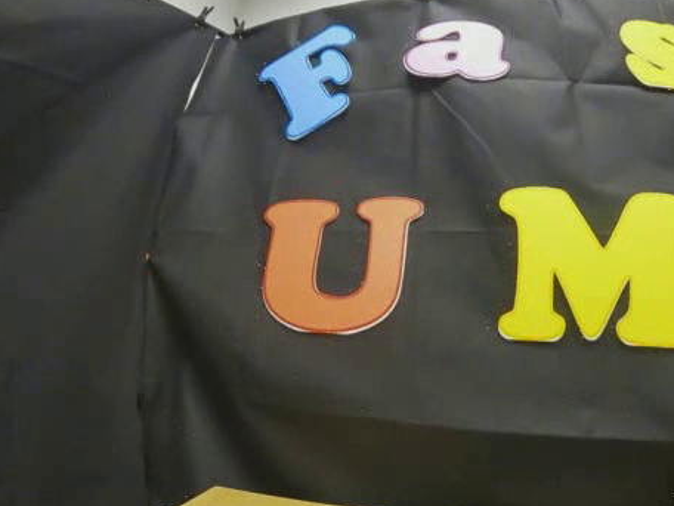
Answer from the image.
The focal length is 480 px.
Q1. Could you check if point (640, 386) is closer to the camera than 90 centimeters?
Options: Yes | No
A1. Yes

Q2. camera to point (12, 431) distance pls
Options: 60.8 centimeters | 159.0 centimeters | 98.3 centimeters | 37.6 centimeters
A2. 60.8 centimeters

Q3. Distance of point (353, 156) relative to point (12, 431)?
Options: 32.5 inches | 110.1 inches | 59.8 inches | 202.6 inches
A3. 32.5 inches

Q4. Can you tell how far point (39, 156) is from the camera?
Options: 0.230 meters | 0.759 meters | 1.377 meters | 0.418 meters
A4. 0.759 meters

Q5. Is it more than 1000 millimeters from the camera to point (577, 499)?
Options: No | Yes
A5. No

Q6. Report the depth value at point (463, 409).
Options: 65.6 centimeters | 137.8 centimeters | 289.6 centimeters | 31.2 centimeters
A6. 65.6 centimeters

